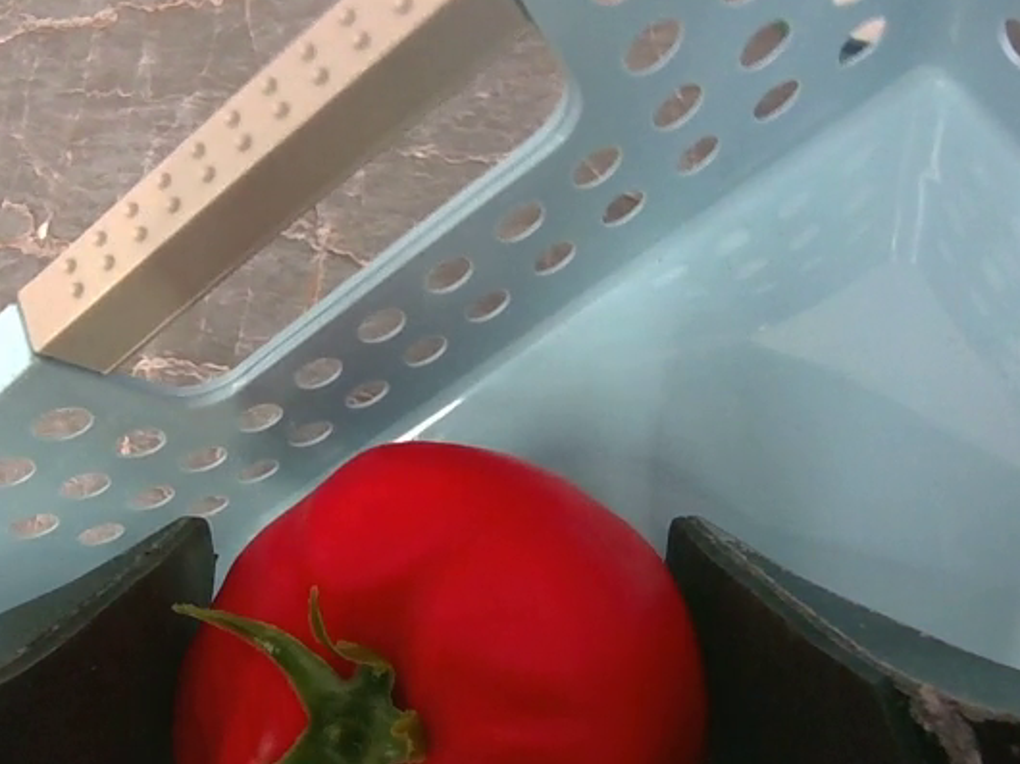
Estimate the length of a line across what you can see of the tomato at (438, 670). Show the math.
True size ~ 6.8 cm
Endpoints: (181, 670), (701, 670)
Apparent size = 701 - 181 = 520 px
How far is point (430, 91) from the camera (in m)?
0.104
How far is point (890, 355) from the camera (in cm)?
14.2
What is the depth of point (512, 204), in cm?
13.2
